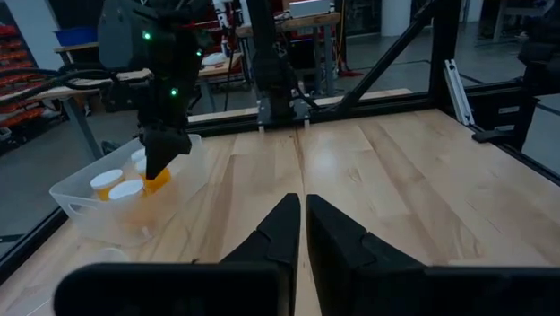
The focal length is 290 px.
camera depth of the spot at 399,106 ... 680 millimetres
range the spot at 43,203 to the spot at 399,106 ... 2718 millimetres
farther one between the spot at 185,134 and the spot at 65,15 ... the spot at 65,15
